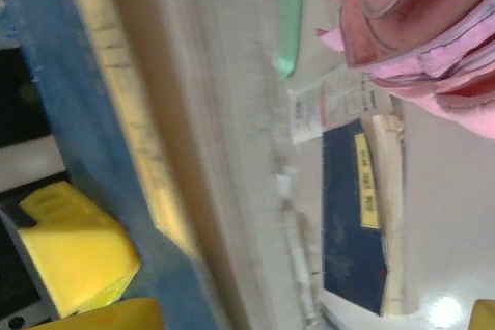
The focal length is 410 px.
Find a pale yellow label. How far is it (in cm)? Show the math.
Position in the image: (366, 177)
Endpoints: (360, 134), (370, 227)
Size in the image = √((370 - 360)² + (227 - 134)²) = 94 px
True size ≈ 9.1 cm
Depth = focal length × true size / size in the image = 410 × 9.1 / 94 = 39.7 cm
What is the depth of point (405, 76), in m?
0.295
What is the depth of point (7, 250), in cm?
17.3
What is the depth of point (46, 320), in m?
0.187
